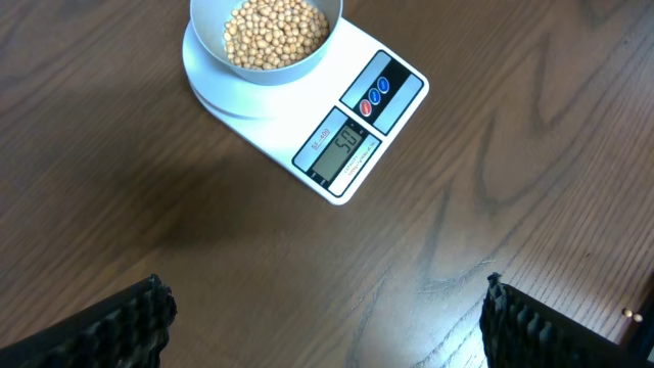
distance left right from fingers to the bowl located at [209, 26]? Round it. Just about 10 centimetres to the left.
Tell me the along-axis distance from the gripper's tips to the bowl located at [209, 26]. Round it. Around 23 centimetres to go.
